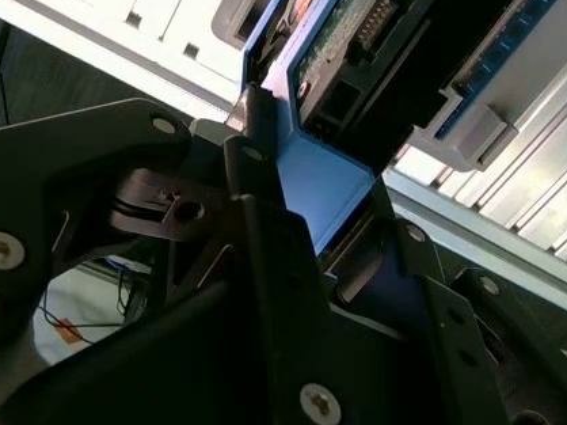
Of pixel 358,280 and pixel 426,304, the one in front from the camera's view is pixel 426,304.
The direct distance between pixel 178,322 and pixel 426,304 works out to 46 mm.
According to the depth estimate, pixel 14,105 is 1248 mm from the camera.
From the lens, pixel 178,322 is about 74 mm away.
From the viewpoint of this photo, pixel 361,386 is 79 mm away.
